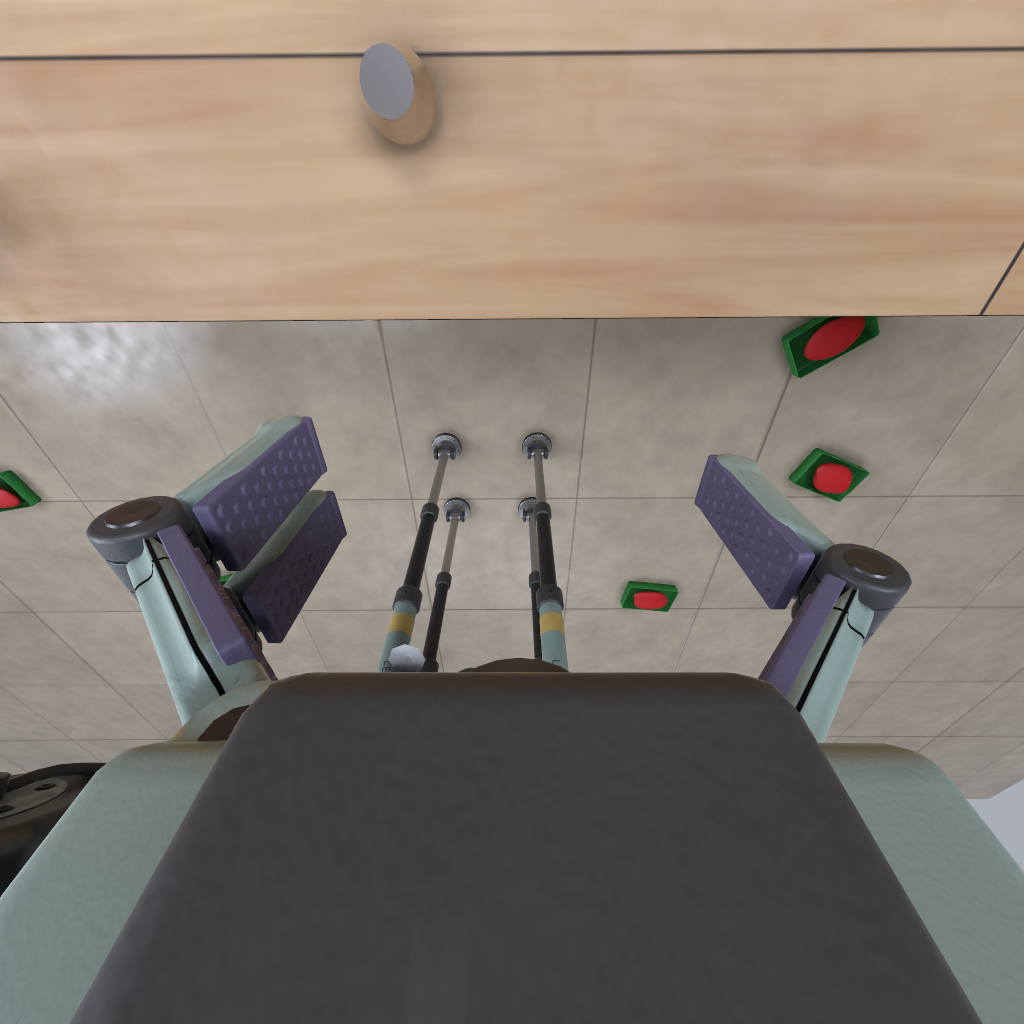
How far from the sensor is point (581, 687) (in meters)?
0.022

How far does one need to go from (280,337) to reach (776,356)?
142.4 centimetres

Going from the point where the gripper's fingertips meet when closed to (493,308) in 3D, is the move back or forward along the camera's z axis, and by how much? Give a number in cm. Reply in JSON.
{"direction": "forward", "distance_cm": 19.8}

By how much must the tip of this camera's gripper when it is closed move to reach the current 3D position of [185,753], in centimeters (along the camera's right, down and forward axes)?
(-3.3, 3.5, -9.3)

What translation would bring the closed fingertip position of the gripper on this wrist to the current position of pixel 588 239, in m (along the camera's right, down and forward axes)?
(0.056, -0.193, 0.170)

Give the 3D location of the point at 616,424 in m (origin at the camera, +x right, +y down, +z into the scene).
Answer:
(0.336, -0.281, 1.296)

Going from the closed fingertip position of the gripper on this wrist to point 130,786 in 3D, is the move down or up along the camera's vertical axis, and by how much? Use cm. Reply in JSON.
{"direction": "down", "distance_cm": 3.6}

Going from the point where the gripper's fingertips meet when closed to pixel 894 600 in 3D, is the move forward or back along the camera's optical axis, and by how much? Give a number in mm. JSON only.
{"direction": "back", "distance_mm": 53}

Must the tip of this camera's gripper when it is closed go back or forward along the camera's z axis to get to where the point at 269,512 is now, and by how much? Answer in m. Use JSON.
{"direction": "back", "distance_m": 0.032}

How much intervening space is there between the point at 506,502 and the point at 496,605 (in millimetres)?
559

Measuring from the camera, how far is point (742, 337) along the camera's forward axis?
114.3cm

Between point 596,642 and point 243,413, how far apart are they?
5.620 feet

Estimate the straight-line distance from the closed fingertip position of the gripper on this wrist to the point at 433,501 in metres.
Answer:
0.950

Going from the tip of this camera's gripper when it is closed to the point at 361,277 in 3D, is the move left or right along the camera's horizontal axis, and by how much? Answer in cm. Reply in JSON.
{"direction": "left", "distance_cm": 11.9}

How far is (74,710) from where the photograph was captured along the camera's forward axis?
232.1cm

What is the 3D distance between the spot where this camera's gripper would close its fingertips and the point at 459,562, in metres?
1.546

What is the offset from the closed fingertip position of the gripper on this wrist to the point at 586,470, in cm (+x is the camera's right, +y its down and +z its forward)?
(25.6, -13.3, 126.3)

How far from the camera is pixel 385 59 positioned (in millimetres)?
221

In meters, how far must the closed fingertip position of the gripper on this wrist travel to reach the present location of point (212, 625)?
0.091

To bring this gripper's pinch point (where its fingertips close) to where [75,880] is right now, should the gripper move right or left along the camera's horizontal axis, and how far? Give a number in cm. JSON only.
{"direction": "left", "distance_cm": 3.5}
